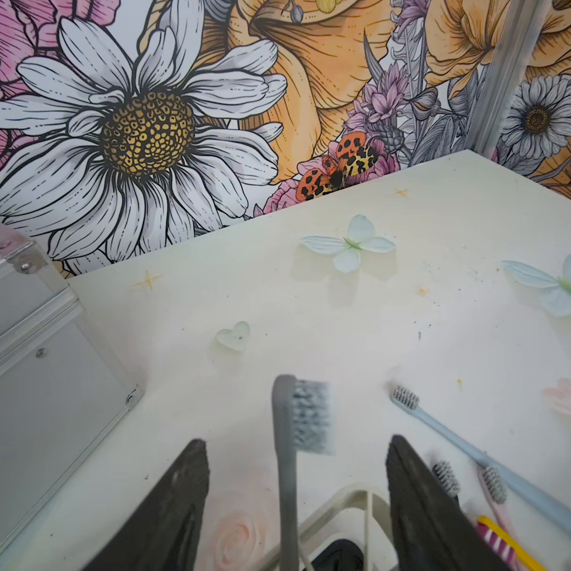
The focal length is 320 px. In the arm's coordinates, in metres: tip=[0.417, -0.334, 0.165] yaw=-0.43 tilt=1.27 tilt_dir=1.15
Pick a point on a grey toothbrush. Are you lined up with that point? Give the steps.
Grey toothbrush: at (282, 490)
Going straight down, the gripper lands at: (300, 457)
Gap right in the picture ≈ -0.005 m
Gap up in the picture ≈ -0.008 m
Picture right, in the arm's axes = (cos(yaw), sin(yaw)) = (cos(-0.43), sin(-0.43)) = (0.909, -0.417)
Picture up, in the arm's axes = (-sin(yaw), cos(yaw)) = (0.417, 0.909)
Move = gap right · picture right + gap up · picture up = -0.005 · (0.909, -0.417) + (-0.008) · (0.417, 0.909) = (-0.008, -0.005) m
Target = tip + move = (0.417, -0.334) + (-0.008, -0.005) = (0.409, -0.339) m
Length of the move = √((-0.008)² + (-0.005)²) = 0.009 m
Lined up (within 0.02 m)? 0.009 < 0.02, so yes
